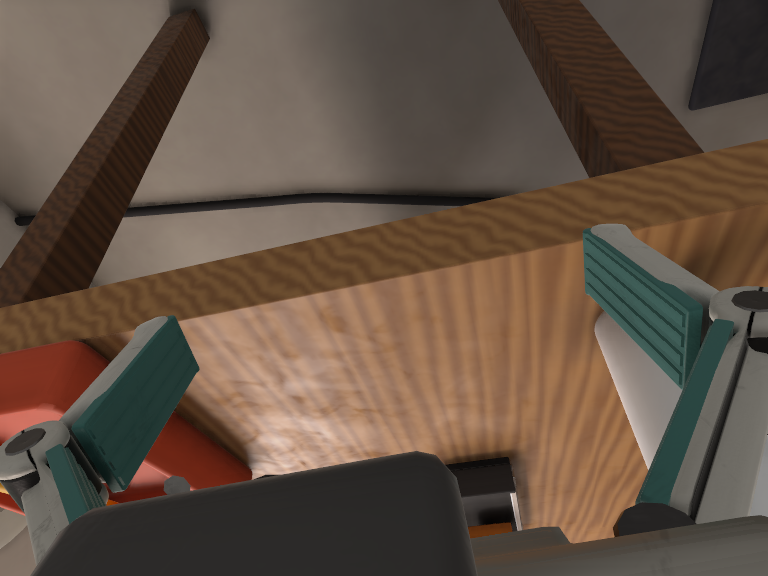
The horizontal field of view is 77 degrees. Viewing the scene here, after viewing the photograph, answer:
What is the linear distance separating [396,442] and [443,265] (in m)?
0.248

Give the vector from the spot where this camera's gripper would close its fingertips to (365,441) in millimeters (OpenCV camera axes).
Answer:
(-16, 142, 289)

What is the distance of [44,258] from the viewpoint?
0.461 metres

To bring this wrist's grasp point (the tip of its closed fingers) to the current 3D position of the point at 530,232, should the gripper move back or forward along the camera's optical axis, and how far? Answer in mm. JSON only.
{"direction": "forward", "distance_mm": 106}

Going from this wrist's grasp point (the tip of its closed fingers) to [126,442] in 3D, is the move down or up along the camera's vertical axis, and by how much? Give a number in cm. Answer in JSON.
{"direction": "down", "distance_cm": 3.8}

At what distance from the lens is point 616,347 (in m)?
0.296

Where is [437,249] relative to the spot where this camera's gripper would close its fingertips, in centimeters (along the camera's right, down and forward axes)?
(3.4, -2.8, 11.7)

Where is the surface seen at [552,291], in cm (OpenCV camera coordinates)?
(10.5, 0.2, 30.0)

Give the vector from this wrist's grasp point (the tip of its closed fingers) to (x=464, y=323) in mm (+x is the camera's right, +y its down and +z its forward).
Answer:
(56, 19, 150)

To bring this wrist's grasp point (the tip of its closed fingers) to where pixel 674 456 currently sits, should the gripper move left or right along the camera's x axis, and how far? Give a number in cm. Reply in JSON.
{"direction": "right", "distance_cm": 4.7}

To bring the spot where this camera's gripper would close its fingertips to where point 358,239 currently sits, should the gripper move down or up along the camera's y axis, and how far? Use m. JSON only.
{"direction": "up", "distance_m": 0.037}

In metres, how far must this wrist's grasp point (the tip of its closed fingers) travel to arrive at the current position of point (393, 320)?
0.145

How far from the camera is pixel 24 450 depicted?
114mm

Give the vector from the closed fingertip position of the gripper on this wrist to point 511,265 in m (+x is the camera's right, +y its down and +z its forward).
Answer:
(0.076, -0.018, 0.108)

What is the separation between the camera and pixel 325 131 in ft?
3.524

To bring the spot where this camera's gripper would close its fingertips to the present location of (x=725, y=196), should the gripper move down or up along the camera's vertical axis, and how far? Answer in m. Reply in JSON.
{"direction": "up", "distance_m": 0.054}

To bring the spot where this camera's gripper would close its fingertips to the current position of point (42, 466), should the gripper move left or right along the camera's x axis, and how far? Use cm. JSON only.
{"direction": "left", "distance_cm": 7.6}

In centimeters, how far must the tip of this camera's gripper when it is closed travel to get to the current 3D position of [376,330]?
15.4

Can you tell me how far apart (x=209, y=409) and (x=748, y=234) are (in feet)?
1.300

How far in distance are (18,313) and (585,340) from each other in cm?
41.7
